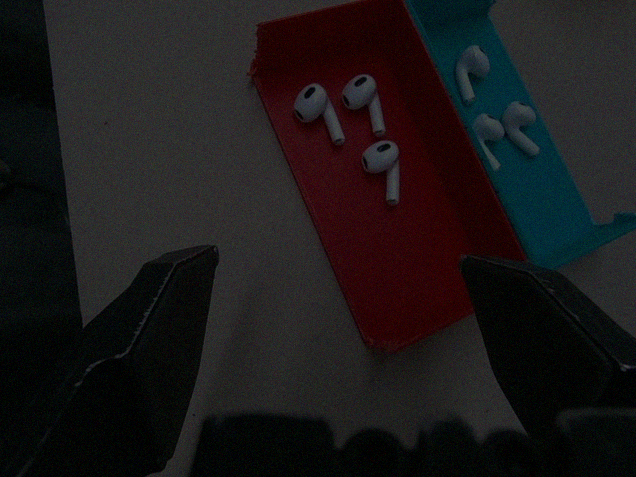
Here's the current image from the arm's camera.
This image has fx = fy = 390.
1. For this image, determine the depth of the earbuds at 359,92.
7.5 in.
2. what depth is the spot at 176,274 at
2.9 in.
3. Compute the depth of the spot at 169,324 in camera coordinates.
2.7 in.
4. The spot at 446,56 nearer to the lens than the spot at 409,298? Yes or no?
No.
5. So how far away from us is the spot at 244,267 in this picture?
6.9 in.
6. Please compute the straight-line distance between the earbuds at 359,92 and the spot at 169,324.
6.2 in.
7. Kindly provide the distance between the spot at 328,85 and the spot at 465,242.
4.1 in.
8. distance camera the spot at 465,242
7.7 in.
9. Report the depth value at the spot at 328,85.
7.8 in.
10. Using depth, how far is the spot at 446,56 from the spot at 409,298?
5.4 in.
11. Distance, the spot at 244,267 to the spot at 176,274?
4.0 in.
